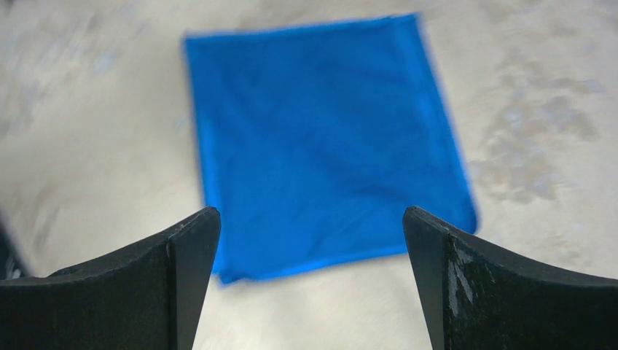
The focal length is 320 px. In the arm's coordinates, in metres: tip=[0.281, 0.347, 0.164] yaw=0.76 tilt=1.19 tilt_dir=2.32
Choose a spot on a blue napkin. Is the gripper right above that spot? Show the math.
Blue napkin: at (327, 142)
Going straight down, the gripper lands at: (311, 242)
Offset right in the image ≈ 0.015 m
Offset up in the image ≈ 0.096 m
Image right, in the arm's axes = (cos(yaw), sin(yaw)) = (cos(0.76), sin(0.76)) = (0.725, 0.689)
Image up, in the arm's axes = (-sin(yaw), cos(yaw)) = (-0.689, 0.725)
Move = offset right × image right + offset up × image up = 0.015 × (0.725, 0.689) + 0.096 × (-0.689, 0.725) = (-0.055, 0.080) m
Goal = tip + move = (0.281, 0.347) + (-0.055, 0.080) = (0.226, 0.427) m
Length of the move = √((-0.055)² + 0.080²) = 0.097 m
Lined up (within 0.02 m)? 0.097 ≥ 0.02, so no
